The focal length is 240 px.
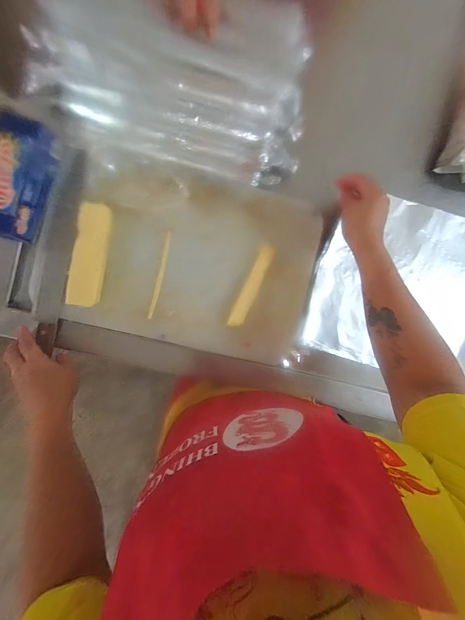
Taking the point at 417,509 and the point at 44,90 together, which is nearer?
the point at 417,509

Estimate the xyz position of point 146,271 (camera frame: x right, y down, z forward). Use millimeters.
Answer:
(-143, -64, 398)

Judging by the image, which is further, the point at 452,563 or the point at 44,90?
the point at 44,90

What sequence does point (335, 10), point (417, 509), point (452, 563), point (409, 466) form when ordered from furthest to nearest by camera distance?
1. point (335, 10)
2. point (409, 466)
3. point (417, 509)
4. point (452, 563)

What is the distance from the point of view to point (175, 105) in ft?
1.203

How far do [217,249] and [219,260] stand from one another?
0.021 m

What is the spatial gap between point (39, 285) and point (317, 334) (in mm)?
486

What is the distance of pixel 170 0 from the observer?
1.017 ft

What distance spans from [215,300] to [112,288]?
0.575 feet

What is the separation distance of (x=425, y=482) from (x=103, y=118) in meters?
0.578

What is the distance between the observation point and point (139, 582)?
0.164 metres

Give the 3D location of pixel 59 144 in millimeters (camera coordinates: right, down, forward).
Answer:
(-268, -256, 369)

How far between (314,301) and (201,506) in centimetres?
34.8

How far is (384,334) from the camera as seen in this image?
32.9cm

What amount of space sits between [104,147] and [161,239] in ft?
0.538

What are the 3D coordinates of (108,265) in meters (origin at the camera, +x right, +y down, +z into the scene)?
(-0.199, -0.072, 0.385)

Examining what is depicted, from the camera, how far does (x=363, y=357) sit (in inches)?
17.92

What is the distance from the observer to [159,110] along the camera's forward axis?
367mm

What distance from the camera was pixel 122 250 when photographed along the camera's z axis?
38.5cm

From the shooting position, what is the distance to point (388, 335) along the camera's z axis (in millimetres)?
325

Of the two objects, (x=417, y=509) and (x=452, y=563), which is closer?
(x=452, y=563)

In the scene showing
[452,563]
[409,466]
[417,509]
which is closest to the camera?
[452,563]

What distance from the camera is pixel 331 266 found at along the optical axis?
17.25 inches
